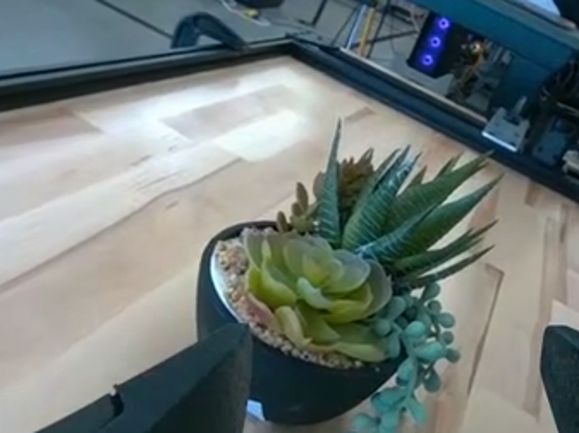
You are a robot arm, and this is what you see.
### Distance between end-effector fingertips and the potted plant near (327, 296)? Use cm. Leave out the unit.
11

